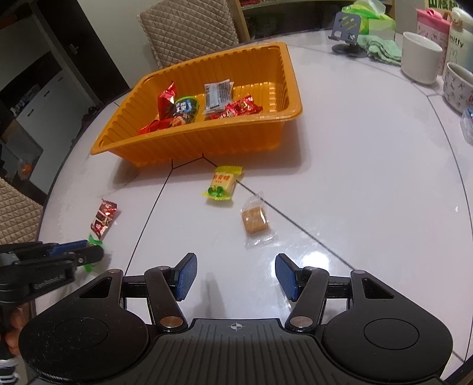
Prompt: Explaining to a person looking back at the camera: is the red packet at (104, 217) on their right or left relative to the yellow packet at (224, 181)?
a. left
b. right
Response: b

Prompt: Would it be wrong to say the red packet at (104, 217) is in the left half of the picture?
a. no
b. yes
Response: a

